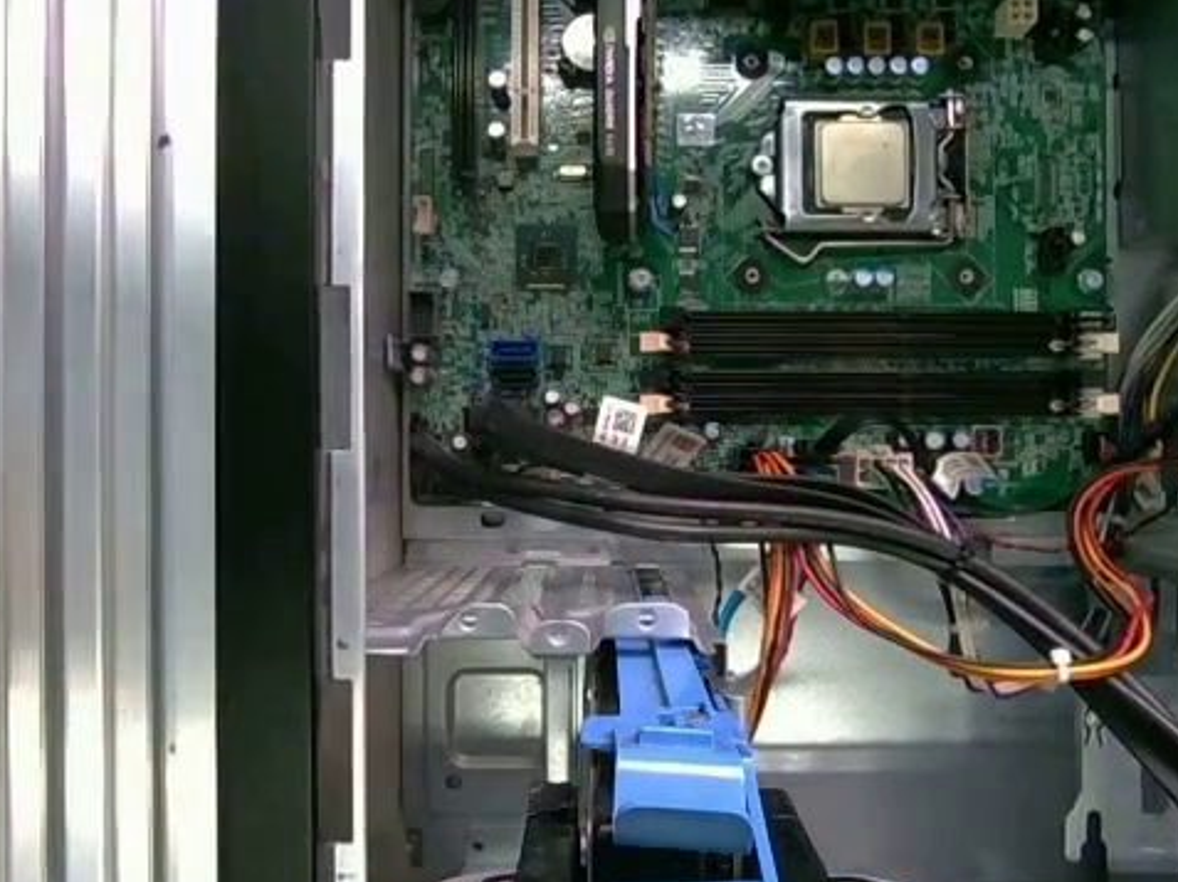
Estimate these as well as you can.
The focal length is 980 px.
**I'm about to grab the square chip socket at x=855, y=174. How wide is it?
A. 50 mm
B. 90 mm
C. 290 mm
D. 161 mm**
A.

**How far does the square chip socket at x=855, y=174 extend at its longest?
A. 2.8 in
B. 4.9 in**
A.

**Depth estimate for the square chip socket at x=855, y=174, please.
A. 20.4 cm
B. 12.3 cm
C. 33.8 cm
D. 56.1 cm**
C.

